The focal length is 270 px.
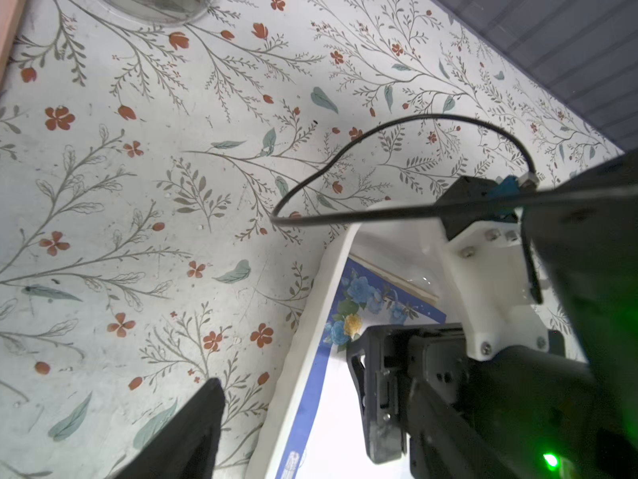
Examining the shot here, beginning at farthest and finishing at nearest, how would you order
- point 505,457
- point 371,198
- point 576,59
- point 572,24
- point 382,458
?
point 576,59
point 572,24
point 371,198
point 382,458
point 505,457

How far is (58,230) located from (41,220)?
0.033 feet

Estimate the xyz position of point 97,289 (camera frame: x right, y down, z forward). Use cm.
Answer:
(-14.2, 3.0, 16.9)

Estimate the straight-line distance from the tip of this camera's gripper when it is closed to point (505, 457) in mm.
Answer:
80

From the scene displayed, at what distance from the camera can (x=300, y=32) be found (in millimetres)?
266

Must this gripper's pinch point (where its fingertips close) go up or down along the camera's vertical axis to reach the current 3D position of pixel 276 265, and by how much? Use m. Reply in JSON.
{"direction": "up", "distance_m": 0.031}

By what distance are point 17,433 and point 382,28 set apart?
0.443m

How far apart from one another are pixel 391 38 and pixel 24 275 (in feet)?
1.281

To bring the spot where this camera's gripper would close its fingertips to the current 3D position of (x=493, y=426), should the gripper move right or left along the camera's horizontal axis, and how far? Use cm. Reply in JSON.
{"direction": "right", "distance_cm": 7.5}

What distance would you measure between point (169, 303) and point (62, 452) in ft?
0.298

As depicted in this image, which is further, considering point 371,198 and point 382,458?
point 371,198

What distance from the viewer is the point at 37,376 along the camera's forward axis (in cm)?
15.2

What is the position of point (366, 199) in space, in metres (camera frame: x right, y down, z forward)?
(0.047, -0.037, 0.267)

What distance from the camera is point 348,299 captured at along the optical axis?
8.64 inches

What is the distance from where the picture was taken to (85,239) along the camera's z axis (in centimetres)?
17.0

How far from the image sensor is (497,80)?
39.3 cm

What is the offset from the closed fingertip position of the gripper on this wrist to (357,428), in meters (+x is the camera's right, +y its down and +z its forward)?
(0.031, 0.088, 0.116)

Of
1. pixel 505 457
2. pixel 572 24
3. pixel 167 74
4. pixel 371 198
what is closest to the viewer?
pixel 505 457

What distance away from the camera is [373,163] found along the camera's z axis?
277 mm

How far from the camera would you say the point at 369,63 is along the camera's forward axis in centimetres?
29.8

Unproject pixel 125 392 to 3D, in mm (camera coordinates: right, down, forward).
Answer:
(-122, 90, 167)

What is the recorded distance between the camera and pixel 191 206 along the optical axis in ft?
0.655

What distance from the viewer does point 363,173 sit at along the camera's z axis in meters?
0.270

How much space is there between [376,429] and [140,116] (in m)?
0.242

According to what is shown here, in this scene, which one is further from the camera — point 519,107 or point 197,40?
point 519,107

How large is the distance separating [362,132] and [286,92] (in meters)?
0.084

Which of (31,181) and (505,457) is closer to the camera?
(505,457)
